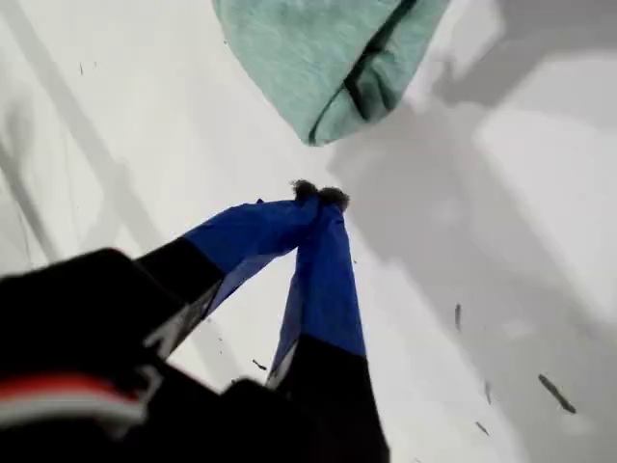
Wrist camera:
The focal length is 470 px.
Between the spot at pixel 560,434 and the spot at pixel 144,231, the one more in the foreground is the spot at pixel 560,434.
Measured in 3D, the distance from the spot at pixel 569,445 to the spot at pixel 289,140 is 17 cm.
Looking through the camera, the spot at pixel 547,415 is about 18 cm away.
The z-distance from the camera to the spot at pixel 569,445 is 17 cm.
The distance between the lens and the spot at pixel 395,367 is 21 cm.
The depth at the spot at pixel 418,75 is 17 cm.
